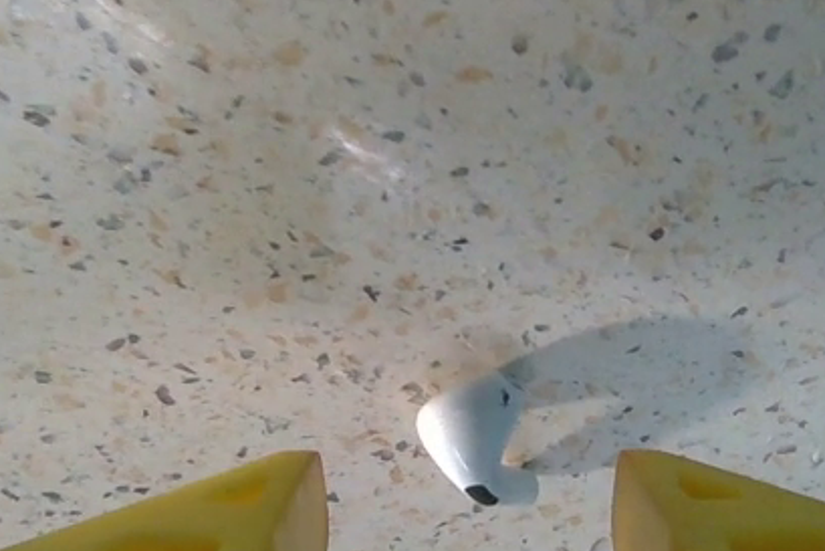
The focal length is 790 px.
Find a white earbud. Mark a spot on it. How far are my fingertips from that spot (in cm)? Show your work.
Where the fingertips would meet: at (470, 491), depth ~ 9.3 cm
White earbud: at (466, 422), depth ~ 11.8 cm
Forward = object depth - fingertip depth = 11.8 - 9.3 = 2.5 cm
Right of the fingertips ~ 0.0 cm
Down from the fingertips ~ -0.1 cm
Total distance = sqrt(forward**2 + right**2 + down**2) = sqrt(2.5**2 + 0.0**2 + (-0.1)**2) = 2.5 cm
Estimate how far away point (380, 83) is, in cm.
9.4
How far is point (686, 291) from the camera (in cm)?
11.7
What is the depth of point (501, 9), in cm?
9.0
